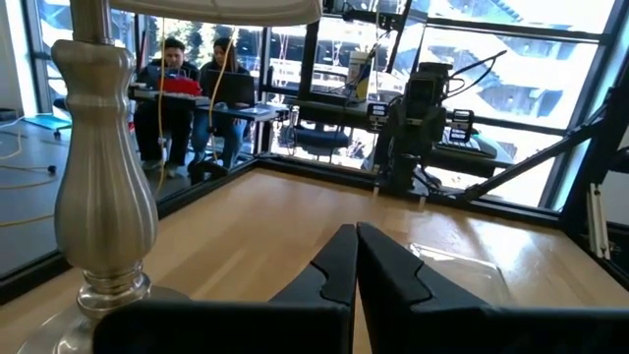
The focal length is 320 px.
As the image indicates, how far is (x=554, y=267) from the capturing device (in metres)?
0.525

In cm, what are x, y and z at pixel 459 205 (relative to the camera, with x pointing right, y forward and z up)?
(32.7, 73.0, -5.5)

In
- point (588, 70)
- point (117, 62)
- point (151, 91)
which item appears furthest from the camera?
point (588, 70)

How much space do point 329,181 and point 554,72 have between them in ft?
9.636

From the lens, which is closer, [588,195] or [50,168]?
[588,195]

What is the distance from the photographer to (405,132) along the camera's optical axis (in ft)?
1.926

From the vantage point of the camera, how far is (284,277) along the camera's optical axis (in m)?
0.410

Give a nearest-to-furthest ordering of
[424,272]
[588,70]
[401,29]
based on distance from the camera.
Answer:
[424,272] → [401,29] → [588,70]

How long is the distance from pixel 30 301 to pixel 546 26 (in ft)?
11.331

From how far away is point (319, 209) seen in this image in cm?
63.3

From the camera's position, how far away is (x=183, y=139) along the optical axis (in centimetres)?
244.0

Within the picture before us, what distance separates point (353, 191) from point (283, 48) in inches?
116.45

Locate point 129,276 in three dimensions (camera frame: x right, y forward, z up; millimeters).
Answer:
(-133, 224, -68)

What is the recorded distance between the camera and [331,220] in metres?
0.594

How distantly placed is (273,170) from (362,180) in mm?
229

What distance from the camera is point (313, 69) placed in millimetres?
1116

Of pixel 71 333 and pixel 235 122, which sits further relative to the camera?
pixel 235 122

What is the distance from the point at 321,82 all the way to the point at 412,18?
1.264 feet

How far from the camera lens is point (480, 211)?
28.36 inches

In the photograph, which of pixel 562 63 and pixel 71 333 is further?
pixel 562 63

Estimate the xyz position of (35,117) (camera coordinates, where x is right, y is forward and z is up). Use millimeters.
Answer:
(-3673, 4115, 828)

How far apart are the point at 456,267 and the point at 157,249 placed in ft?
1.427

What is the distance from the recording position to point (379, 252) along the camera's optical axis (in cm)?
8.0
